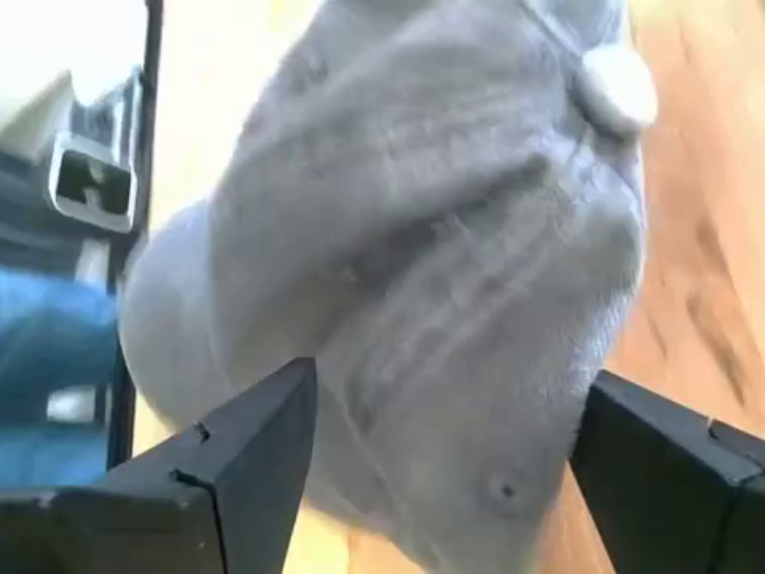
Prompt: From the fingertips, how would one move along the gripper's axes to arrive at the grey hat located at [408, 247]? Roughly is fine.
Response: Left by 0 in / up by 1 in / back by 0 in.

